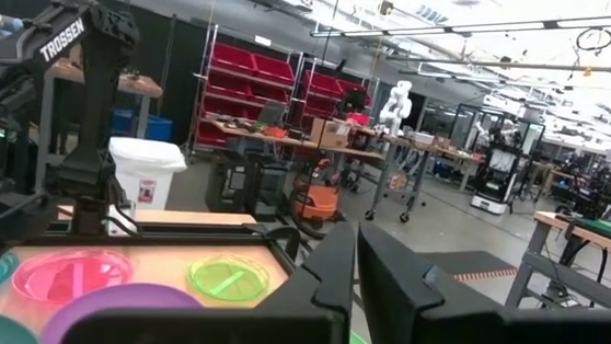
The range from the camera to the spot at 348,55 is 4.49 metres.
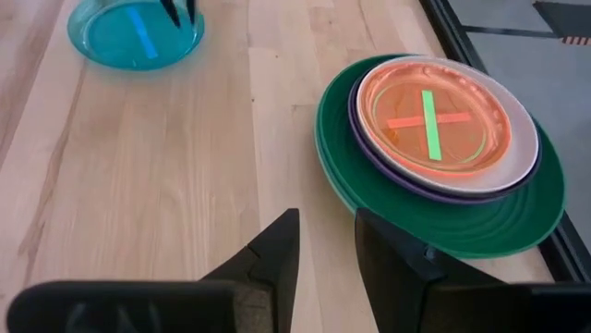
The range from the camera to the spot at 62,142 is 0.30 metres.
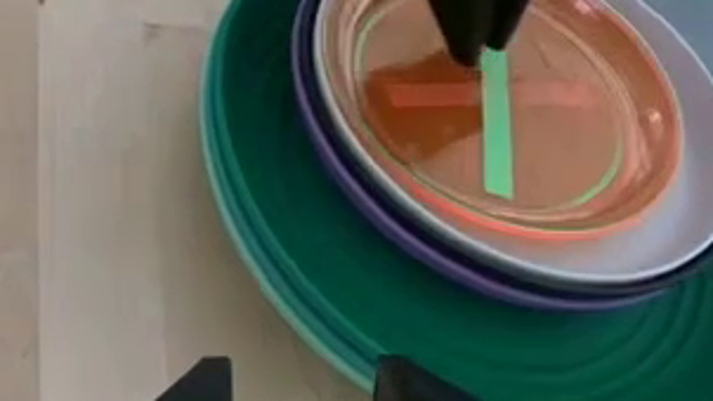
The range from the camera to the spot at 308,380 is 0.30 metres.
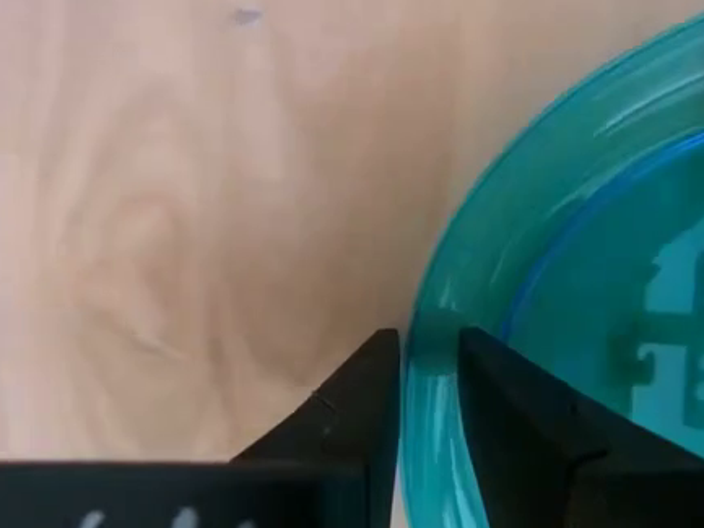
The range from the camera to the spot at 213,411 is 0.12 metres.
